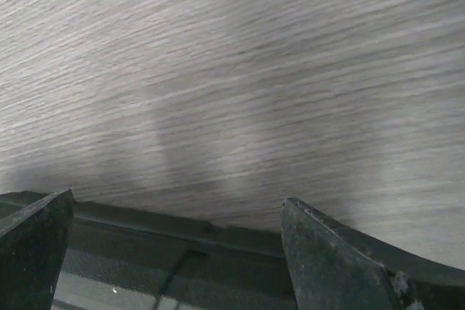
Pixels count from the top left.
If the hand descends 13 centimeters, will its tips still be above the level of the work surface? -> No
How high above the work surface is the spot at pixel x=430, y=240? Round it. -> 0 centimeters
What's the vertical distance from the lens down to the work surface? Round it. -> 19 centimeters
